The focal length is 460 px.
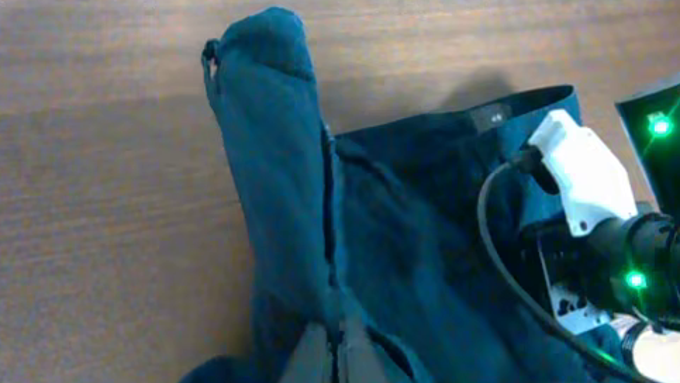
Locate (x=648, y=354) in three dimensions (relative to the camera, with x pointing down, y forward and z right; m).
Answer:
(0.143, 0.402, 0.272)

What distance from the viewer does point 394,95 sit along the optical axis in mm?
401

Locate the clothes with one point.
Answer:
(276, 166)

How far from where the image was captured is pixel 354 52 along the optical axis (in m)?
0.40

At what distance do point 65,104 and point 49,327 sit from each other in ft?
0.50

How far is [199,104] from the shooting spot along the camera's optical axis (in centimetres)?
35.1

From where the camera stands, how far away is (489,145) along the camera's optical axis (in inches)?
14.25

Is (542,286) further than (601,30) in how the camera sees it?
No

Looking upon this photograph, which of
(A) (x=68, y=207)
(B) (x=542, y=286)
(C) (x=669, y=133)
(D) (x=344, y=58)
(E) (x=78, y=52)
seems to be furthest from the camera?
(D) (x=344, y=58)

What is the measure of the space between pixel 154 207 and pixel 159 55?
12.2cm

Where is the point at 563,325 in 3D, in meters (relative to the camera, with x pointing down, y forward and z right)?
(0.079, 0.268, 0.131)

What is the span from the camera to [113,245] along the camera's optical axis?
31.0cm

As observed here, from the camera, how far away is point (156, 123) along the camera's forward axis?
339 millimetres

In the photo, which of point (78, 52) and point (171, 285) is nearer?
point (171, 285)

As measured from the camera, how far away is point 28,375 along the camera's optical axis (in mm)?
278

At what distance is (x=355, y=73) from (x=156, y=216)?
20.0 cm

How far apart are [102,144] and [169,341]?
146 millimetres

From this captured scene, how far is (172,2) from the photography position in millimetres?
367
